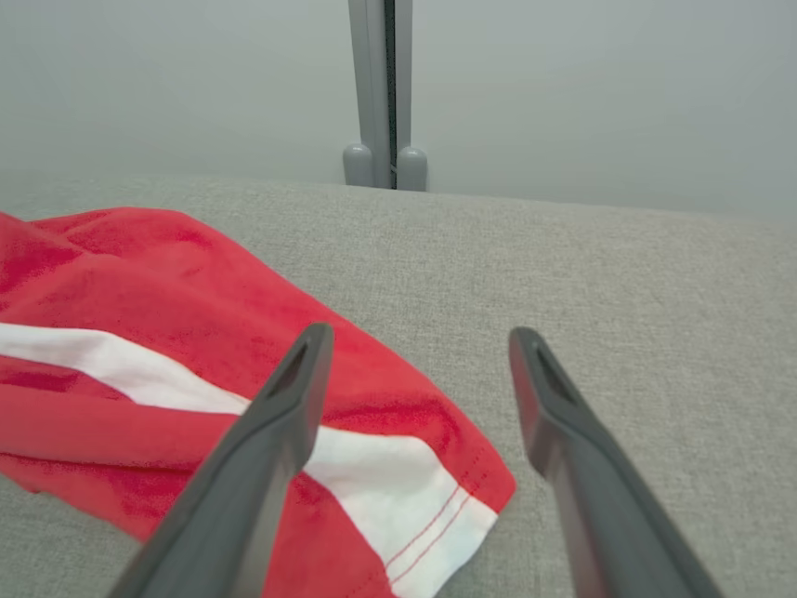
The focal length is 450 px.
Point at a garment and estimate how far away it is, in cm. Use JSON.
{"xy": [70, 340], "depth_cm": 15.4}
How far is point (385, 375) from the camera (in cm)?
17.3
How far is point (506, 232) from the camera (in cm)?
28.3
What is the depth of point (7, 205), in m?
0.288
